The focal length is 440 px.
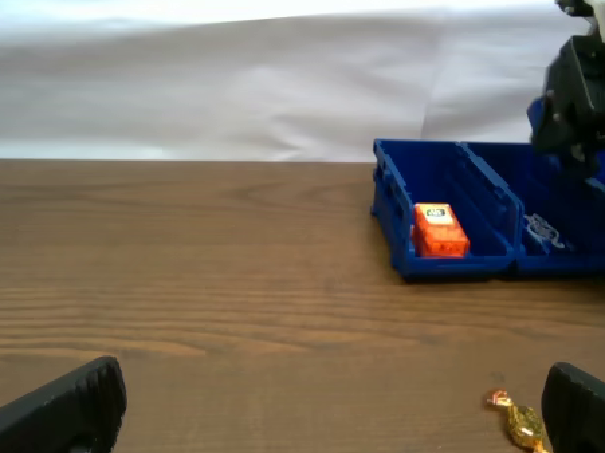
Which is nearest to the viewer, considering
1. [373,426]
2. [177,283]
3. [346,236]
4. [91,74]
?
[373,426]

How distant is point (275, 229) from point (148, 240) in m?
0.13

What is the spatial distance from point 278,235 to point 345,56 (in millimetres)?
252

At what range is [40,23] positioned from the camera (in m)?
0.52

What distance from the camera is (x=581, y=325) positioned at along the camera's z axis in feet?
1.16

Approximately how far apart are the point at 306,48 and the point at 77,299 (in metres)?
0.38

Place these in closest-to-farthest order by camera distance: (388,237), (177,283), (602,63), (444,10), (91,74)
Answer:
(602,63), (177,283), (388,237), (444,10), (91,74)

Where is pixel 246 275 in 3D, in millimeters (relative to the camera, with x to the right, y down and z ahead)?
(-51, 45, 403)

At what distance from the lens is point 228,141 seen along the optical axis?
0.61 meters

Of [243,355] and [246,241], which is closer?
[243,355]

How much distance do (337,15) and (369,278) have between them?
1.066ft

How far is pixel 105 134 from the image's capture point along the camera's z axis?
0.60m

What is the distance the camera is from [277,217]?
49.5 cm

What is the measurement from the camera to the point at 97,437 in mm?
93

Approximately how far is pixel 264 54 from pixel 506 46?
31.0 centimetres

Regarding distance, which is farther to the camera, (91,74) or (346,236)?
(91,74)

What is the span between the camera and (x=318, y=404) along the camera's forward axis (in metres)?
0.29

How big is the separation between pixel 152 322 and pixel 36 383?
8.4 centimetres

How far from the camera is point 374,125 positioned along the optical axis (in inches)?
23.62

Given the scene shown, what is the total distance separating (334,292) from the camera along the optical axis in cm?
38.5

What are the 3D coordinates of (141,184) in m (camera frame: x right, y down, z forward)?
(-0.200, -0.053, 0.554)

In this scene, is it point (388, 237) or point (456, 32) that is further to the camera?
point (456, 32)

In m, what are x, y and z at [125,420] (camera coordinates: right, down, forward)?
(-0.111, 0.121, 0.276)
